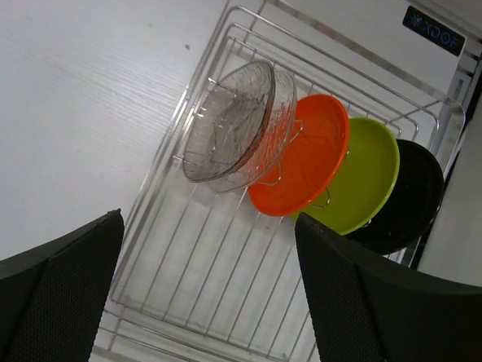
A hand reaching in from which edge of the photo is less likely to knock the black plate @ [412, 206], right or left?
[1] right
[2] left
[2] left
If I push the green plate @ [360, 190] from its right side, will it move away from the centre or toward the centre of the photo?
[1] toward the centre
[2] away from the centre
[1] toward the centre
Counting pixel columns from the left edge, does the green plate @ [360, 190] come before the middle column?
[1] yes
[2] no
[2] no
